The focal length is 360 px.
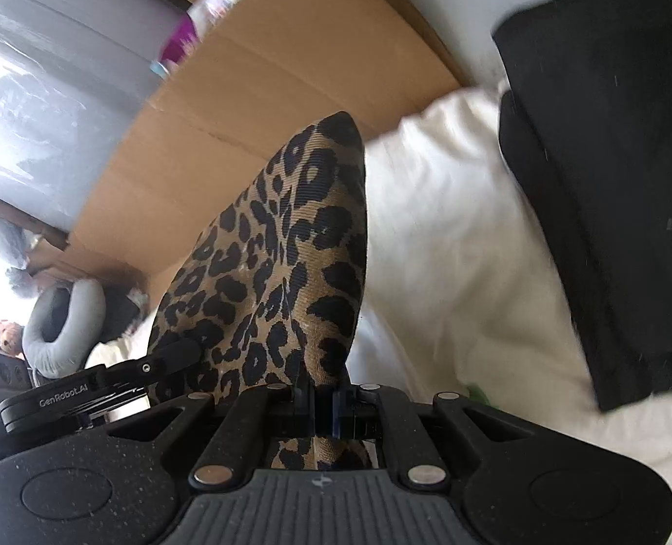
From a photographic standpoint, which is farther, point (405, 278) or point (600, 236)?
point (405, 278)

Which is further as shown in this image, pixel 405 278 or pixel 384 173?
pixel 384 173

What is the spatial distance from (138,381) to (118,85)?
0.427 meters

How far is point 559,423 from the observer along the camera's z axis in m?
0.154

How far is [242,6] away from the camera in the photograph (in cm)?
21.3

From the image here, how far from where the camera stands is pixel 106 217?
0.559m

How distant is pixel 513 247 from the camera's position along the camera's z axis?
20.7 cm

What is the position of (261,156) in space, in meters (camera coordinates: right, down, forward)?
(-0.086, -0.136, 0.406)

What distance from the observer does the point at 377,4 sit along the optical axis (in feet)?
0.727

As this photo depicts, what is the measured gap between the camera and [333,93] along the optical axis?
31.4 cm

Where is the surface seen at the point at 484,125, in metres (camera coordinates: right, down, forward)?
(0.117, -0.117, 0.257)

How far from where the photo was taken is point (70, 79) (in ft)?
1.186

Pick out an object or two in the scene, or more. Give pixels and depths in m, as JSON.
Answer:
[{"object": "white sheet", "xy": [449, 246], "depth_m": 0.247}, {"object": "black folded garment", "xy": [620, 173], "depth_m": 0.150}]

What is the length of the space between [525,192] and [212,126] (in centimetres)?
30.4

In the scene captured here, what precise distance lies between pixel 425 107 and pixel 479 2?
12.3cm

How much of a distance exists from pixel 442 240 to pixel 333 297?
0.558ft

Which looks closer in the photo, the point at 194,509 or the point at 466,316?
the point at 194,509

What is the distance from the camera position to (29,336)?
0.659m
